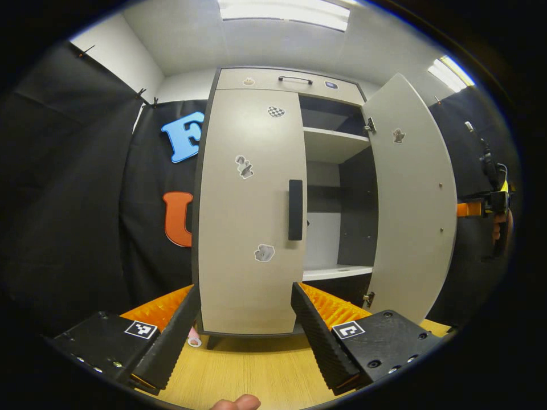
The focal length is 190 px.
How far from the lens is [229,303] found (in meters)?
0.366

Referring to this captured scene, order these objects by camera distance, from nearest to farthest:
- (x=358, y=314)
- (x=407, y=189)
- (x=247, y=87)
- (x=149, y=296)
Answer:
(x=358, y=314) < (x=407, y=189) < (x=247, y=87) < (x=149, y=296)

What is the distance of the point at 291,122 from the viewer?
424mm

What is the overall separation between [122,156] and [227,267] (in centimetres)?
79.9

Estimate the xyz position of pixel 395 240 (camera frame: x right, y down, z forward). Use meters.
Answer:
(0.313, 0.099, 0.379)

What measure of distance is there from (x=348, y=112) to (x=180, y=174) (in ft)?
2.635

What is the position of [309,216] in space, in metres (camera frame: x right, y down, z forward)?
(0.144, 0.053, 0.722)

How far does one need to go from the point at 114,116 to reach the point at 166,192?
1.764 ft

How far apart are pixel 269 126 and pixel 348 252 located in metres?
0.572

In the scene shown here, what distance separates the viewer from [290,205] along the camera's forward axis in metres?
0.372

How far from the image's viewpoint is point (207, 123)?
39.0cm

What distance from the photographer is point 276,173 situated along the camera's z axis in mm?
404

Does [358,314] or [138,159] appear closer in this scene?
[358,314]

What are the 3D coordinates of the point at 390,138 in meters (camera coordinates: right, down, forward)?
(0.311, -0.196, 0.375)

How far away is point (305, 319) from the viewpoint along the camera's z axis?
10.4cm

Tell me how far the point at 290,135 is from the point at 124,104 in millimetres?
878

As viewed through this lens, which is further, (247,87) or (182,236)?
(182,236)

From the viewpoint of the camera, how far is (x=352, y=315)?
3.28 inches

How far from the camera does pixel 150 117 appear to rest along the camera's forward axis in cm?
76.6

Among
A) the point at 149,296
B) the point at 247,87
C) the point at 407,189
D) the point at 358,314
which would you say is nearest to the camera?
the point at 358,314

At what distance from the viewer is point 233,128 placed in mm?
400

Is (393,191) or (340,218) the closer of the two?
(393,191)

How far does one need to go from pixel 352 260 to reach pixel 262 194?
0.464 metres
